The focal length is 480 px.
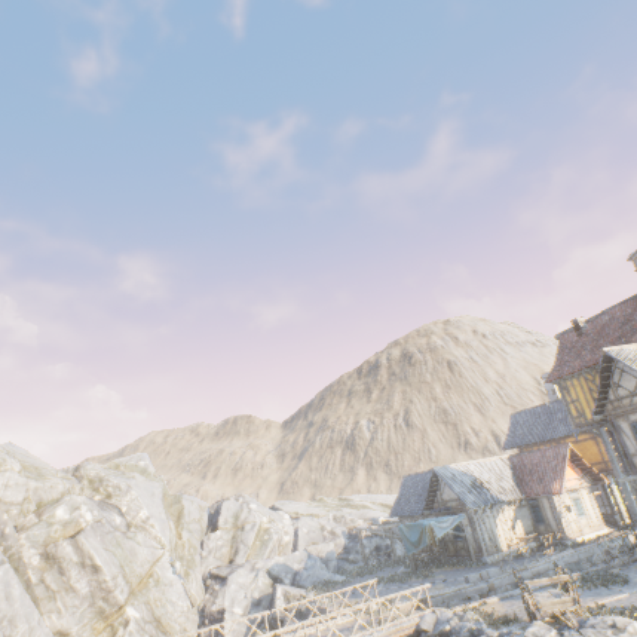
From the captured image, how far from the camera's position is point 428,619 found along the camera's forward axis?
66.9 ft

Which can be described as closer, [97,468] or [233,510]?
[97,468]

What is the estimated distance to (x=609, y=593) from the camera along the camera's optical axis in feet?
66.6

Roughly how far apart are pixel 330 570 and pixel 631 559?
22.4 m

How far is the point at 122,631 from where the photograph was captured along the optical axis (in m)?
28.1

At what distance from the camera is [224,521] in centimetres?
4052

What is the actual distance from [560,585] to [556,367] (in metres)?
15.3

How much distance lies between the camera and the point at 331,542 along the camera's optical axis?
4142cm

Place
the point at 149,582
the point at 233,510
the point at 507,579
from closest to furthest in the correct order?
the point at 507,579 → the point at 149,582 → the point at 233,510

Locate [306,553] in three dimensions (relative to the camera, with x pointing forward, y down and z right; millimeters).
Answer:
(38200, 19005, -1120)

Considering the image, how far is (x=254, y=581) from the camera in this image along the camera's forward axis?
114 feet

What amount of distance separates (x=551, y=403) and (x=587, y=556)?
14.2 meters

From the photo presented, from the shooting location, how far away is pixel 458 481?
34.5 m

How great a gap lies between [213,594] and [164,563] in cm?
422

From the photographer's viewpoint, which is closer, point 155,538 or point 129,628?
point 129,628

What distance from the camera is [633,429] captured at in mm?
23769

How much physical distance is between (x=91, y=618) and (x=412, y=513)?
2365 centimetres

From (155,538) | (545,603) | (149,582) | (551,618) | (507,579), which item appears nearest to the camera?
(545,603)

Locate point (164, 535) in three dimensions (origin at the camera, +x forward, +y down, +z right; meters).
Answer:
(35.40, 16.56, -11.89)

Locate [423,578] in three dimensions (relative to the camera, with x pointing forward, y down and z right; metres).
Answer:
(30.13, 16.37, 6.48)

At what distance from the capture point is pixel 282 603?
30396 mm

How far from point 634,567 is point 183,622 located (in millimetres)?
27150

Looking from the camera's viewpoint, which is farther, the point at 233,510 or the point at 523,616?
the point at 233,510
